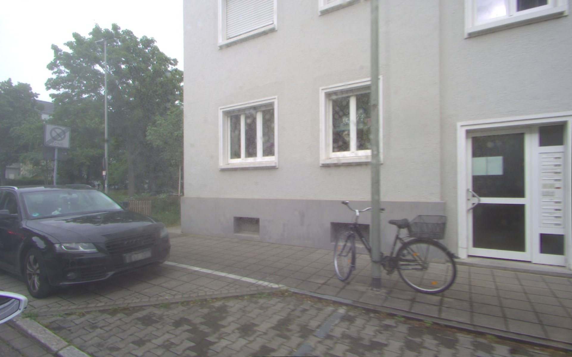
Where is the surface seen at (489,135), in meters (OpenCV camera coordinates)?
(3.45, -0.80, 4.98)

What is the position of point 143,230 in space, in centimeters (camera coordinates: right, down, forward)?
(-215, 67, 440)

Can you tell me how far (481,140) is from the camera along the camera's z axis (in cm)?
506

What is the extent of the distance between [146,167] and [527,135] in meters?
32.0

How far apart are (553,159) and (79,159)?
4277cm

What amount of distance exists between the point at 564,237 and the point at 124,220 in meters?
6.72

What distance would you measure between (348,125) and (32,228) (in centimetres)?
575

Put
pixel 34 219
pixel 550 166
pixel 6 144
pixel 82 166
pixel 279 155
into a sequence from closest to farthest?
pixel 34 219 → pixel 550 166 → pixel 279 155 → pixel 6 144 → pixel 82 166

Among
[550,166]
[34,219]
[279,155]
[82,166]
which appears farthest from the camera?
[82,166]

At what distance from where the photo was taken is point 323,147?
6217mm

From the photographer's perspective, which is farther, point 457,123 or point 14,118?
point 14,118

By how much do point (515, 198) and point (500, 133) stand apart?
42.0 inches

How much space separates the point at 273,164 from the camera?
22.2ft

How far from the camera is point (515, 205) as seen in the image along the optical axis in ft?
15.8

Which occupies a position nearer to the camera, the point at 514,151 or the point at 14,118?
the point at 514,151

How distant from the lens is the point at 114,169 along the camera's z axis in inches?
1186

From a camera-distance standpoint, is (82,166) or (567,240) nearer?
(567,240)

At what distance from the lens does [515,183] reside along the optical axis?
15.8 ft

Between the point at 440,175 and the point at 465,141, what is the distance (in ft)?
2.25

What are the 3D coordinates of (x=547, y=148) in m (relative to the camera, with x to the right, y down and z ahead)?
(4.09, -0.53, 4.58)

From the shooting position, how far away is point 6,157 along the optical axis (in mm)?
30063

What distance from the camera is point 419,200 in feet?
17.2

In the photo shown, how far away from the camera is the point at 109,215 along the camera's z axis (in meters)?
4.59
